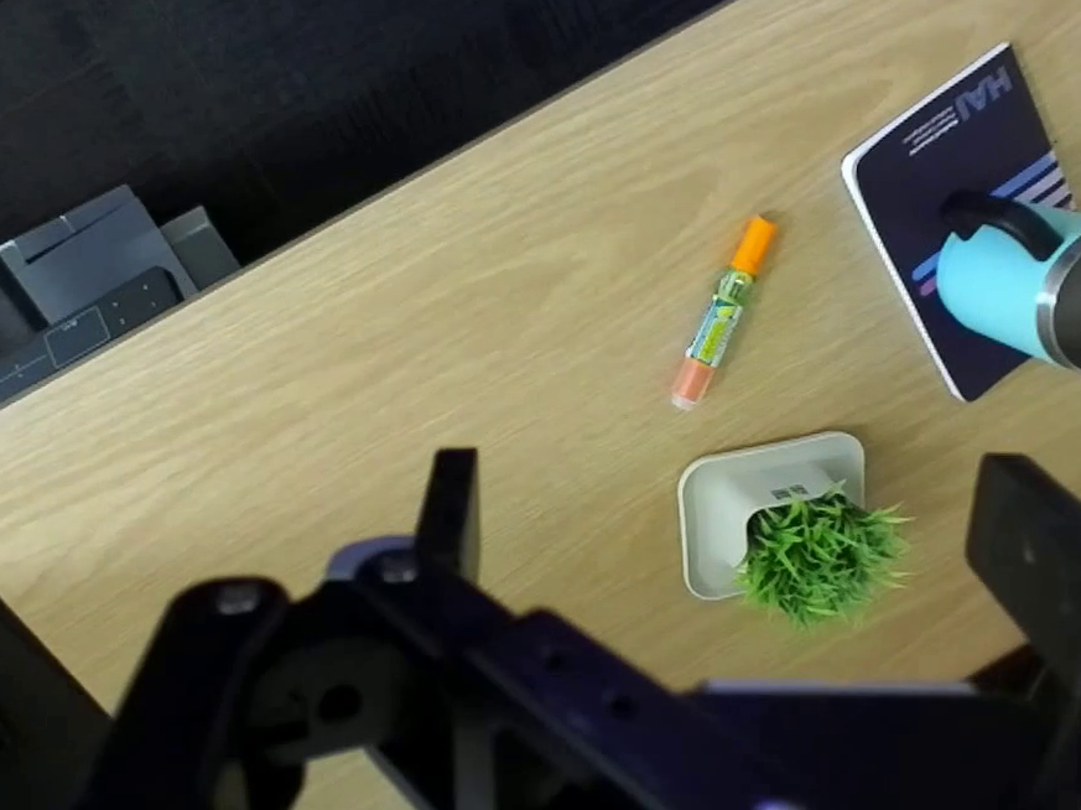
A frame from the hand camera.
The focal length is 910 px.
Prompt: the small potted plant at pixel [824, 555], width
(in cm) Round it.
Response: 10 centimetres.

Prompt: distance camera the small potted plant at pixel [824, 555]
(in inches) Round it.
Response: 23 inches.

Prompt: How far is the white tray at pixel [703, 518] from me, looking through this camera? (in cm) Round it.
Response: 65 centimetres.

